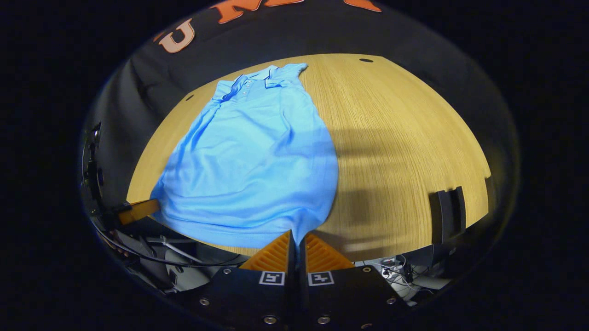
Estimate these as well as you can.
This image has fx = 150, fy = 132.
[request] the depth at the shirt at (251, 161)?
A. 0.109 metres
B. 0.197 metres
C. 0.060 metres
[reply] B.
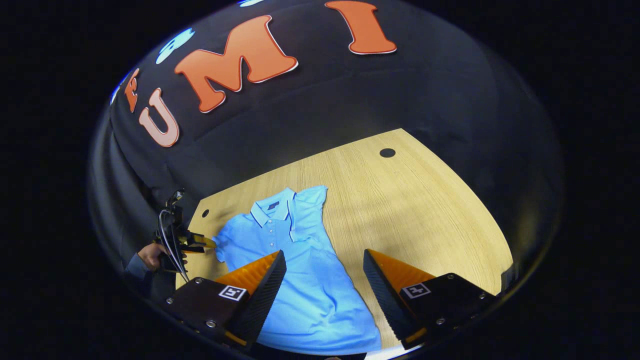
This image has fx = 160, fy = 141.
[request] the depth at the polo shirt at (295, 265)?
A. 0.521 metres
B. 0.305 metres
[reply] B.
